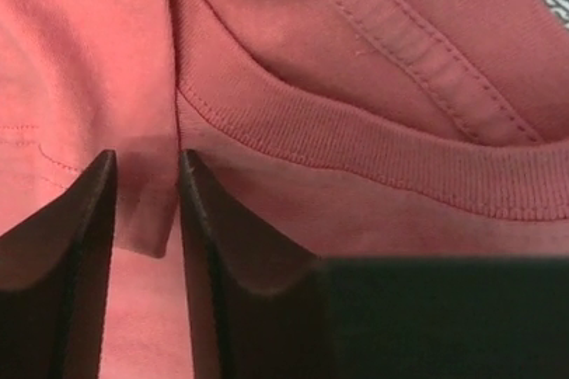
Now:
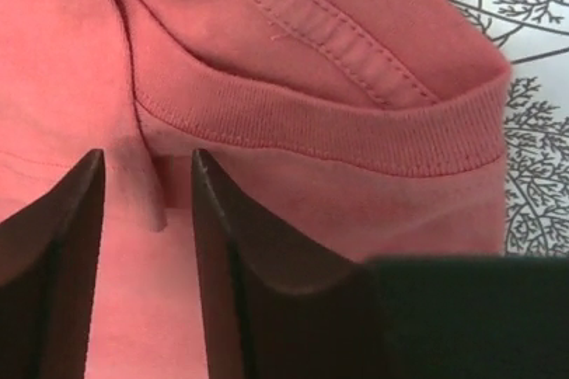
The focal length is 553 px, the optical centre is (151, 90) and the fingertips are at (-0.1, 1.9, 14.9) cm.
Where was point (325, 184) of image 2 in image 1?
[396, 215]
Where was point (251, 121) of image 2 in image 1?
[319, 140]
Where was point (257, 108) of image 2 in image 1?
[327, 128]
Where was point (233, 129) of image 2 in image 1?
[298, 147]
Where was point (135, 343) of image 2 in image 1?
[165, 352]
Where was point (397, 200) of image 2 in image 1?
[480, 241]
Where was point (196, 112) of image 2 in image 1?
[259, 125]
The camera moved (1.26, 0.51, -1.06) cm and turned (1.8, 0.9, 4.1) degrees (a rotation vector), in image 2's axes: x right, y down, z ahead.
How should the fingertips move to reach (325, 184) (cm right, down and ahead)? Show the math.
Same point in image 1: (396, 215)
Lens distortion: small
With the camera's turn undone = (396, 215) rotated by (-1.8, -0.9, -4.1) degrees = (396, 215)
Parallax in x = 396 - 325 = 71 px
Pixels from centre = 396 - 151 = 245 px
Depth = (focal length × move right - pixels from centre × move ahead) / parallax = (553 × 1.26 - 245 × (-1.06)) / 71 = (696.78 - (-259.7)) / 71 = 956.48 / 71 = 13.5 cm
Right of the camera = (x - centre x) × depth / focal length = (325 - 151) × 13.5 / 553 = 4.2 cm
Down from the camera = (y - centre y) × depth / focal length = (184 - 90) × 13.5 / 553 = 2.3 cm
From the fingertips = (right, down, depth) - fingertips = (4.2, 2.3, 13.5) - (-0.1, 1.9, 14.9) = (4.3, 0.4, -1.4) cm
Is that point where the fingertips would close? maybe
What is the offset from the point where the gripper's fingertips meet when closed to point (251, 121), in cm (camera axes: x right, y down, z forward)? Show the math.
Same point in image 1: (319, 140)
Lens distortion: small
With the camera's turn undone = (319, 140) rotated by (-1.8, -0.9, -4.1) degrees = (314, 145)
Parallax in x = 314 - 251 = 63 px
Pixels from centre = 314 - 151 = 163 px
Depth = (focal length × move right - pixels from centre × move ahead) / parallax = (553 × 1.26 - 163 × (-1.06)) / 63 = (696.78 - (-172.78)) / 63 = 869.56 / 63 = 13.8 cm
Right of the camera = (x - centre x) × depth / focal length = (251 - 151) × 13.8 / 553 = 2.5 cm
Down from the camera = (y - centre y) × depth / focal length = (121 - 90) × 13.8 / 553 = 0.8 cm
From the fingertips = (right, down, depth) - fingertips = (2.5, 0.8, 13.8) - (-0.1, 1.9, 14.9) = (2.6, -1.1, -1.1) cm
Is that point where the fingertips would close? maybe
